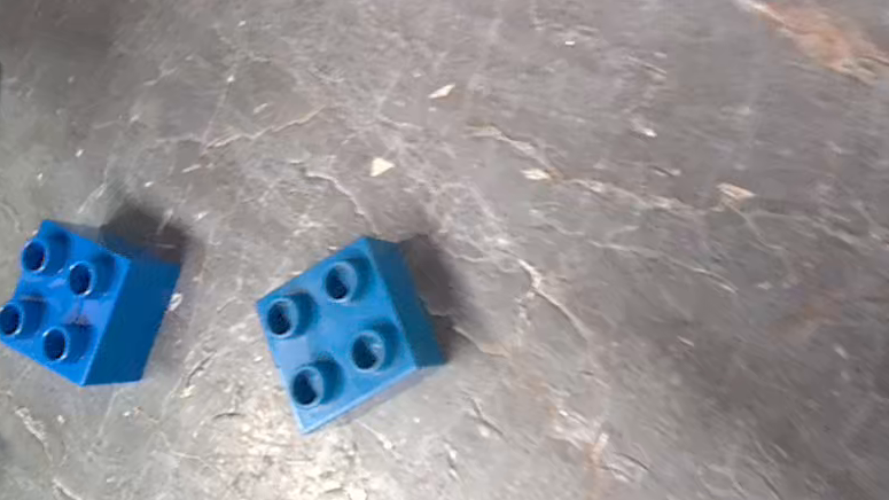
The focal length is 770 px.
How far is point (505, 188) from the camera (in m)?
0.192
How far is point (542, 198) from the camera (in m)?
0.189
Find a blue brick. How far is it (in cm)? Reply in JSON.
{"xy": [344, 321], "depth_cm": 17.7}
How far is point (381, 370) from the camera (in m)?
0.170
